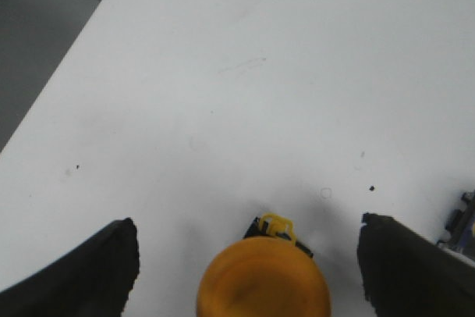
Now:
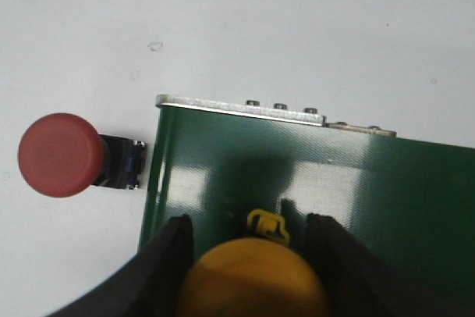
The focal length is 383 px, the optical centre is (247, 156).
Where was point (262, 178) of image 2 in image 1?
out of view
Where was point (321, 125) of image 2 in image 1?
out of view
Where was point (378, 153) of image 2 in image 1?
out of view
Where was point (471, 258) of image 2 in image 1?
out of view
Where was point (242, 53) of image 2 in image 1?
out of view
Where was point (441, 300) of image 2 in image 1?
on the gripper
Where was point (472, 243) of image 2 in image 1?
out of view
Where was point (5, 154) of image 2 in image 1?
[334, 165]
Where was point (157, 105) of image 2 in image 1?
out of view
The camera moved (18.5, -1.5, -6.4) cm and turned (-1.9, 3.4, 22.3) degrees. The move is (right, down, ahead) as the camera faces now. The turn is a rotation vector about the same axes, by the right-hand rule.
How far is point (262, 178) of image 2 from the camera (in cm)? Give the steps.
Same point in image 1: out of view, so can't triangulate
Depth by eye: about 17.8 cm
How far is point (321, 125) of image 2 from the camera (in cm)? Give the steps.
Same point in image 1: out of view, so can't triangulate
Depth by eye: about 17.8 cm
